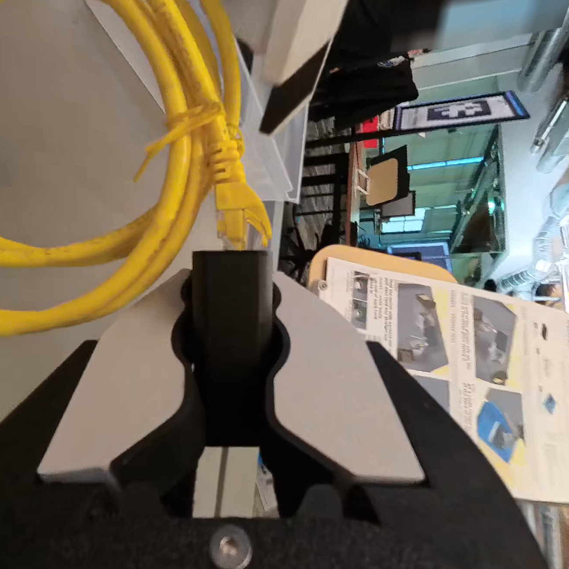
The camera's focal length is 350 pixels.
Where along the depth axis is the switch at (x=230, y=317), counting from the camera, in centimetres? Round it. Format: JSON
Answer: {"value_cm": 9}
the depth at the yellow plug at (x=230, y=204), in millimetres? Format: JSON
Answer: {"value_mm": 92}
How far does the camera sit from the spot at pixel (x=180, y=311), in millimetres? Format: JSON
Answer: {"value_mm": 99}
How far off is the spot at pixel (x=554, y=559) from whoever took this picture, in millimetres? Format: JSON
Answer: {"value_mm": 4349}
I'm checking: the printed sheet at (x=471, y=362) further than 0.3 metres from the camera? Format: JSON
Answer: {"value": true}
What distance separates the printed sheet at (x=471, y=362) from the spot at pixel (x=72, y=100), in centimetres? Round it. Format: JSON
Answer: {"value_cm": 56}
